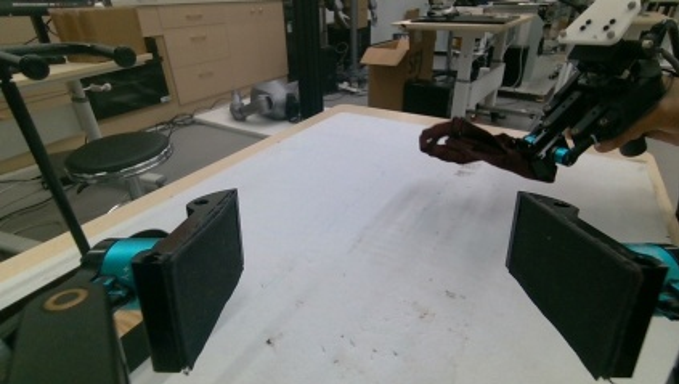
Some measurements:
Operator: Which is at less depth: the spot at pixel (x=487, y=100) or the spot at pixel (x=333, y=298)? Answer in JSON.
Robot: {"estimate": "spot at pixel (x=333, y=298)"}
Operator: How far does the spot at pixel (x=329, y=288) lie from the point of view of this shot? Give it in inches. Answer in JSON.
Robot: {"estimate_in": 11.5}
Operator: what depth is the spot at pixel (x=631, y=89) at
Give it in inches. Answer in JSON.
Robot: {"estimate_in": 11.9}
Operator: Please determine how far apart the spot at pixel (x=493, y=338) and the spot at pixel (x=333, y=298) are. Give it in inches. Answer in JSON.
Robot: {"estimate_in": 4.8}
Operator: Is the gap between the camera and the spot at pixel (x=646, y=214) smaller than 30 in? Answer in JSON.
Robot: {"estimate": true}
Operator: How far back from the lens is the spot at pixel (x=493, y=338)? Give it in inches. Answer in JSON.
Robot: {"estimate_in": 9.7}
